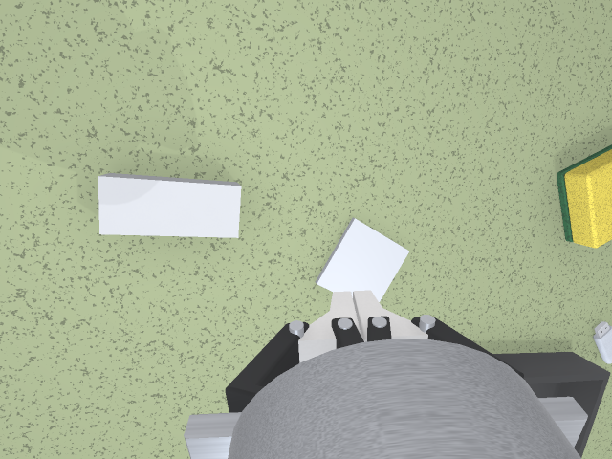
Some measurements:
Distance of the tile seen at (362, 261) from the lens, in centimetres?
The tile seen at (362, 261) sits about 25.1 cm away.
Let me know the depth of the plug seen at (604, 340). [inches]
13.6 in or so.
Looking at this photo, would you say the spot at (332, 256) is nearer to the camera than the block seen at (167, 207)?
no
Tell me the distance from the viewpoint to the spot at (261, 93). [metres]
0.210 m or so.
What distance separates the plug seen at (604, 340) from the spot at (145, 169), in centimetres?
Roughly 43.7 cm.
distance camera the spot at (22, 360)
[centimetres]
Around 20.5 cm.
